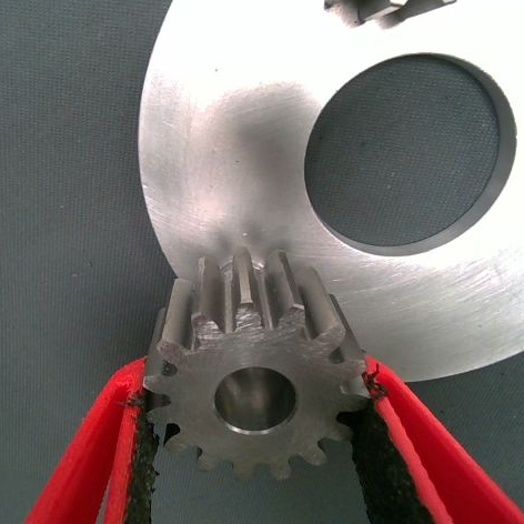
[request] From this photo, how wide is the planetary gear?
[reply] ~3.9 centimetres.
[request] The disc and the planetary gear: which one is nearer to the camera?
[reply] The planetary gear.
